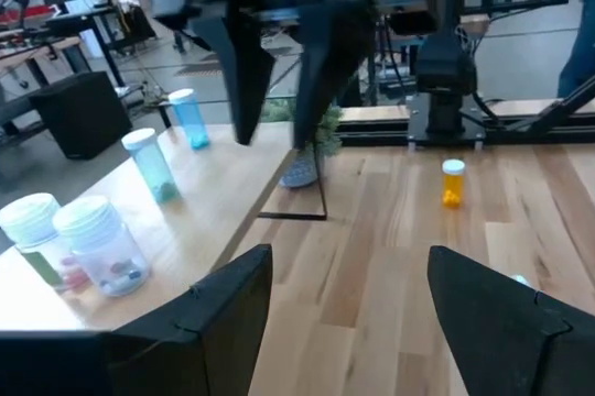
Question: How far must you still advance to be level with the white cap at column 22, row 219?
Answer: 10.2 cm

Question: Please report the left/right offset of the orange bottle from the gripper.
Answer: 15.1 cm to the right

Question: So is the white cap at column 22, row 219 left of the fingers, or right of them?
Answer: left

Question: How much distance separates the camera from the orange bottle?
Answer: 45.2 cm

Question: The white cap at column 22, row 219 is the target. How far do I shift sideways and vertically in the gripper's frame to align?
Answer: 19.6 cm to the left; 2.9 cm down

